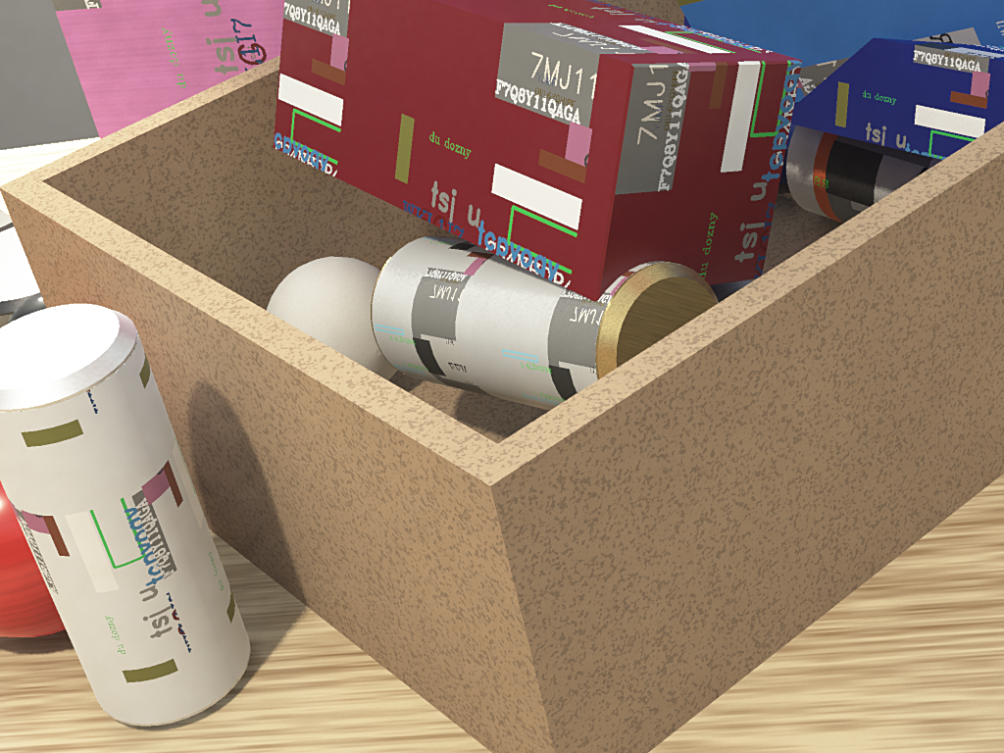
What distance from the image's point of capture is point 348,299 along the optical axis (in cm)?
64.9

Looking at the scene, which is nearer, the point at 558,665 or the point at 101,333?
the point at 558,665

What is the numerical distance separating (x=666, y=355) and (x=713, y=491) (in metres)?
0.05

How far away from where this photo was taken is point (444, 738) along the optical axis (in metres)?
0.52

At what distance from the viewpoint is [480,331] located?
21.72 inches

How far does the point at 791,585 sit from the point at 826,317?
8.8 cm

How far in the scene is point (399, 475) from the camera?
46.3cm

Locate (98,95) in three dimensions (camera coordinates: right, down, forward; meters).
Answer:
(-0.205, -0.143, 0.859)

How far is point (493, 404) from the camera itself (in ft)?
2.17

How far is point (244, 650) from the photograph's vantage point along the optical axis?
21.95 inches

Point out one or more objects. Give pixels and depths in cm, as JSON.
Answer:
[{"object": "can", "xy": [520, 321], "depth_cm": 53.5}]

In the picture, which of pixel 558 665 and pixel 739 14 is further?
pixel 739 14

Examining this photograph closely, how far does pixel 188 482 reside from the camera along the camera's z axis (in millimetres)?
525

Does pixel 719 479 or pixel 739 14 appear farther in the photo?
pixel 739 14

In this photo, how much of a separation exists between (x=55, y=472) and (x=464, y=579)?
124 millimetres

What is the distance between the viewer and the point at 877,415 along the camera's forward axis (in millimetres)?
515

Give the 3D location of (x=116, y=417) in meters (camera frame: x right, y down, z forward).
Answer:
(-0.111, 0.012, 0.488)

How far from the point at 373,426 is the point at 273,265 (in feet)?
0.86
